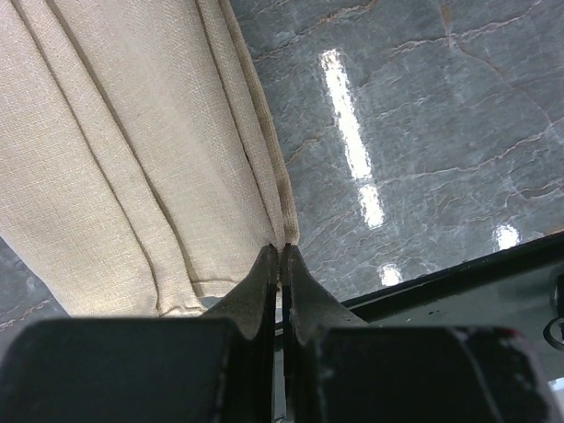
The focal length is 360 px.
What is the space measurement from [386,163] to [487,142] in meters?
0.059

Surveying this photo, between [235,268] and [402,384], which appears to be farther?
[235,268]

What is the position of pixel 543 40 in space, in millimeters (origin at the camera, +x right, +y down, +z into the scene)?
(136, -89, 184)

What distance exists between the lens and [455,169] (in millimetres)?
210

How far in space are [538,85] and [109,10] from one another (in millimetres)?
219

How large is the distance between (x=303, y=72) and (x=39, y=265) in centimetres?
17.8

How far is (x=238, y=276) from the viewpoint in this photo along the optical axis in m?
0.206

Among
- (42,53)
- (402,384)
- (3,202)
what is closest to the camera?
(402,384)

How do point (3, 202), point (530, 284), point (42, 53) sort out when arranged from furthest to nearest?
point (530, 284)
point (3, 202)
point (42, 53)

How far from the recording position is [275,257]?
0.133 metres

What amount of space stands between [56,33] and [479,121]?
217mm

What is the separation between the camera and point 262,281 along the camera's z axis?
0.342 ft

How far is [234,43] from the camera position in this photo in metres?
0.164

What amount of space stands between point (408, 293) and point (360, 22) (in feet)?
0.561

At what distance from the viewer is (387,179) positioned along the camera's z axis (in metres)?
0.209

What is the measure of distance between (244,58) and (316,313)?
129 mm

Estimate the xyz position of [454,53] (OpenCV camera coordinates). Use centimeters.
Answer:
(8.9, -8.2, 18.4)

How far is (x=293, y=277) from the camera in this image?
0.109 metres

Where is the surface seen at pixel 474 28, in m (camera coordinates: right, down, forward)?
(0.097, -0.093, 0.180)

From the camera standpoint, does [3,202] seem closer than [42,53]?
No

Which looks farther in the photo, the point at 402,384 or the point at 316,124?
the point at 316,124

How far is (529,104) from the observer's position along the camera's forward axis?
197 millimetres

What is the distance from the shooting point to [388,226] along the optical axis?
0.222 meters
